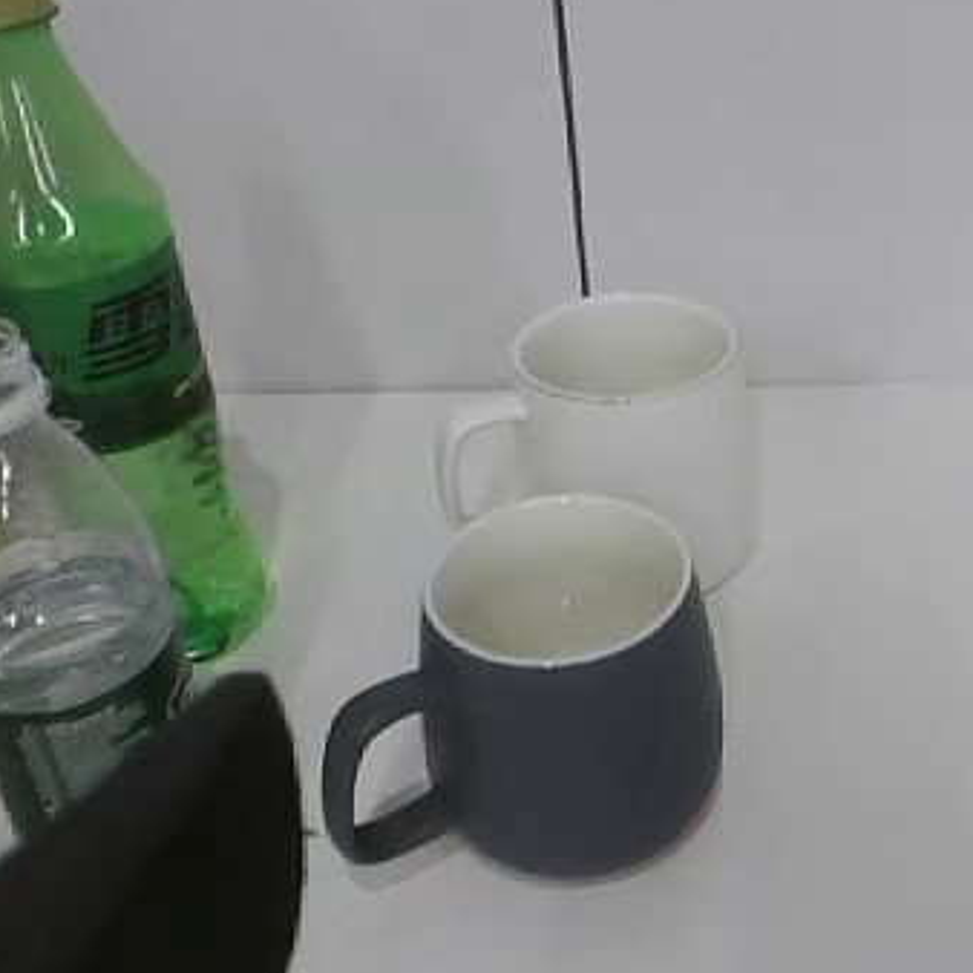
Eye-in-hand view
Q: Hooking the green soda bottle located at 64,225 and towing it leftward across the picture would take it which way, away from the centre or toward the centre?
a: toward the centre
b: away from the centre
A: b
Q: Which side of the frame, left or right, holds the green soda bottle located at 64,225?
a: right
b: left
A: b
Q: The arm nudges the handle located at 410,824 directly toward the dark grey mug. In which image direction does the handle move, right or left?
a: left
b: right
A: b
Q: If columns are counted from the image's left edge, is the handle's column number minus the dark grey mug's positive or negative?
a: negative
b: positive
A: a
